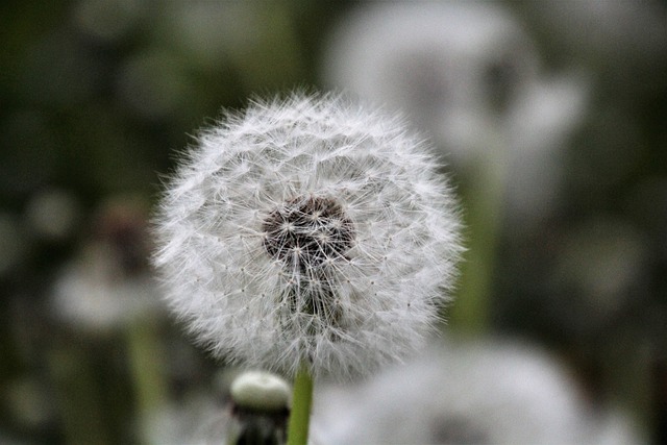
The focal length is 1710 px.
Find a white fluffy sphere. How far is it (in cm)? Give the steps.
Position in the image: (309, 237)
Endpoints: (156, 226), (459, 249)
Size in the image = √((459 − 156)² + (249 − 226)²) = 304 px
True size ≈ 4.3 cm
Distance from the camera = focal length × true size / size in the image = 1710 × 4.3 / 304 = 24.2 cm
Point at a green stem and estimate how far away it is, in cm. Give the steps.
Position in the image: (480, 243)
Endpoints: (468, 335), (493, 141)
Size in the image = √((493 − 468)² + (335 − 141)²) = 196 px
True size ≈ 4.8 cm
Distance from the camera = focal length × true size / size in the image = 1710 × 4.8 / 196 = 41.9 cm
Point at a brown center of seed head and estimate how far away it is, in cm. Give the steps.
Position in the image: (307, 231)
Endpoints: (264, 239), (353, 227)
Size in the image = √((353 − 264)² + (239 − 227)²) = 90 px
True size ≈ 1.3 cm
Distance from the camera = focal length × true size / size in the image = 1710 × 1.3 / 90 = 24.7 cm
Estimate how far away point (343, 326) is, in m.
0.236
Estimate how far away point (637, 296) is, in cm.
51.9
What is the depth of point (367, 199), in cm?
24.7
